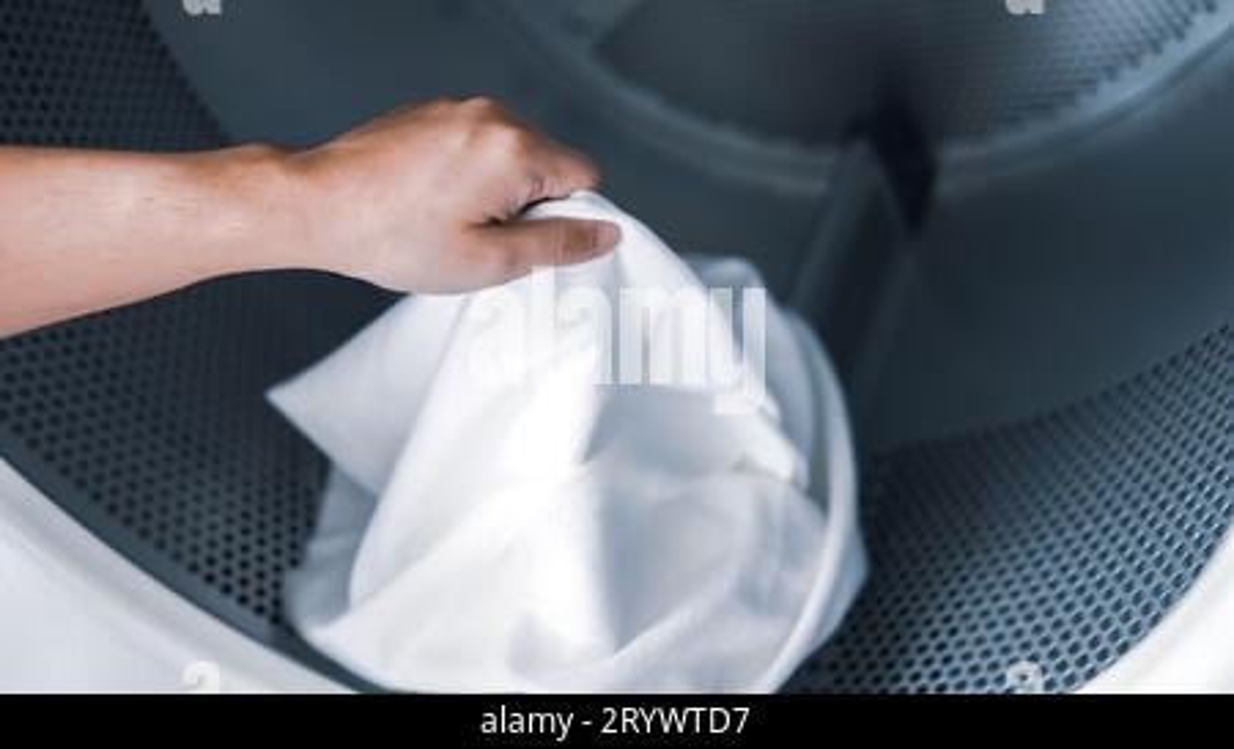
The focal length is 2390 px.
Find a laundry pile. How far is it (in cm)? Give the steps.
Position in the image: (579, 481)
Opposite edges: (322, 508), (848, 459)
Apparent size = sqrt((848 - 322)^2 + (508 - 459)^2) = 528 px
True size ≈ 23.0 cm
Distance = focal length * true size / apparent size = 2390 * 23.0 / 528 = 104.1 cm
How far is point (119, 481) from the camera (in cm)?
104.0
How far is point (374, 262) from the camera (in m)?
0.926
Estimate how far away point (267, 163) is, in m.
0.914
